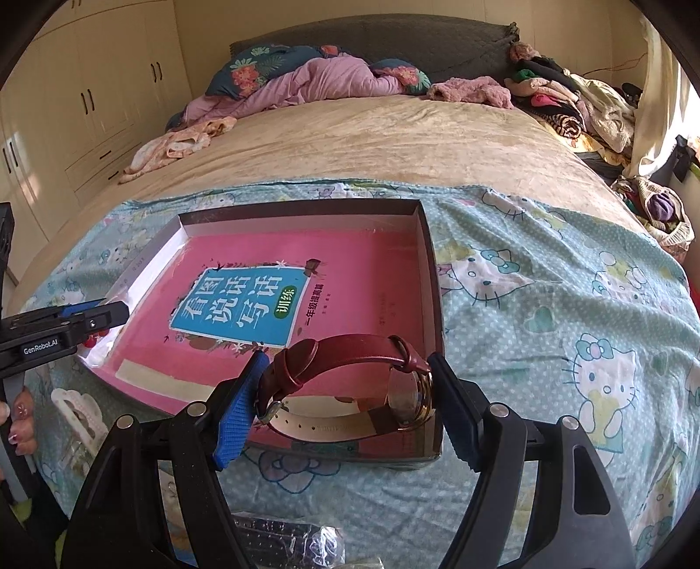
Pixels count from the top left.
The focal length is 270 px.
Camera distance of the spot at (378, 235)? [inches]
Roughly 10.5 inches.

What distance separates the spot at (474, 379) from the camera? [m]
Roughly 0.153 meters.

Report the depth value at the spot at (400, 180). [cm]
Roughly 35.7 centimeters.

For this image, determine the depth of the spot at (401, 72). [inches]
Roughly 39.4 inches.

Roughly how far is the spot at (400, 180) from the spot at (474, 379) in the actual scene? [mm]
Roughly 294 millimeters.

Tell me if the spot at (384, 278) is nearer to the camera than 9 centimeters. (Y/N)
N.

